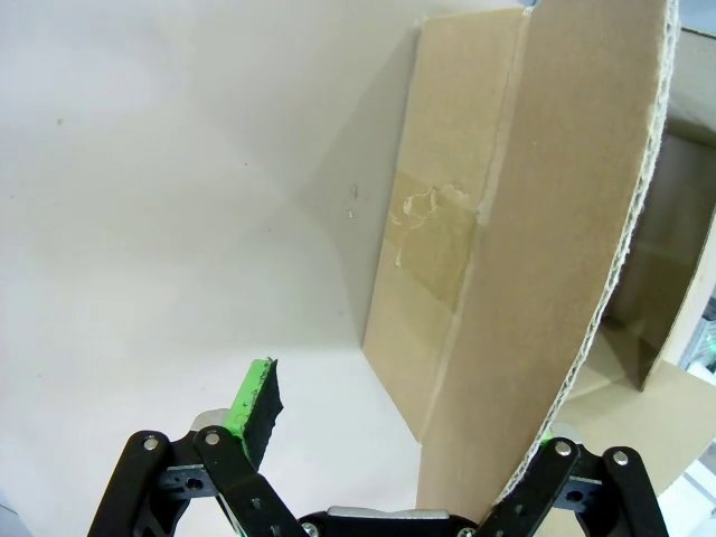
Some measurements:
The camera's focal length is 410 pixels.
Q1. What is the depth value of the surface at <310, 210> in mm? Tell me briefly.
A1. Close to 258 mm.

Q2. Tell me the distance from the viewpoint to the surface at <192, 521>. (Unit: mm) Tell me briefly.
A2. 347 mm or so.

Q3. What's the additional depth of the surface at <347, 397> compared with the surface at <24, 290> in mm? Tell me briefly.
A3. Something like 141 mm.

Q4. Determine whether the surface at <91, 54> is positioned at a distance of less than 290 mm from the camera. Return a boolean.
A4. True

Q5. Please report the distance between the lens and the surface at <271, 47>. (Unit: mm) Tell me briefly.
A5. The depth is 205 mm.

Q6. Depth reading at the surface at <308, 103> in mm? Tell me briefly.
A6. Approximately 227 mm.

